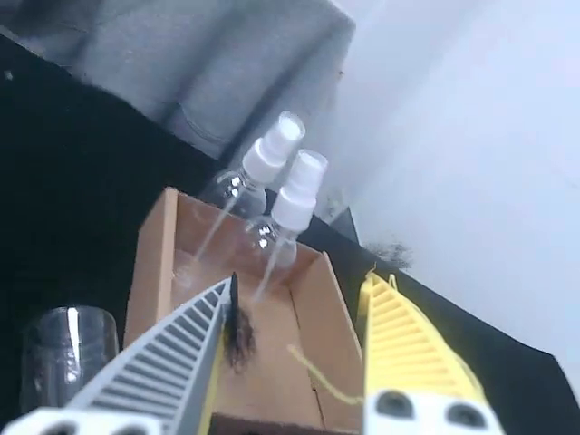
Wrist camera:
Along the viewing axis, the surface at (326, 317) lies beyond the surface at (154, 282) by 0.096 m.
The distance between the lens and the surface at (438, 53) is 1.182 m.
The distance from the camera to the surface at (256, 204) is 0.270 m.
